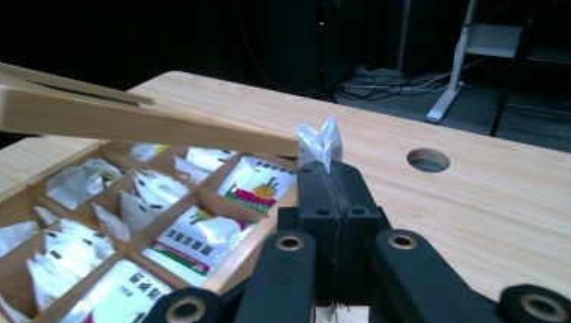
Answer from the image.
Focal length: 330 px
Q: What's the depth to the surface at column 449, row 142 in inches? No need to be exact. Format: JSON
A: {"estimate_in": 16}
Q: How far off is the surface at column 308, row 110 from whoever took this picture in inches? No need to be exact. Format: JSON
A: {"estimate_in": 20}
Q: Estimate depth: the surface at column 222, row 33. Report lengths in inches. No need to be exact. Format: JSON
A: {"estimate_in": 65}
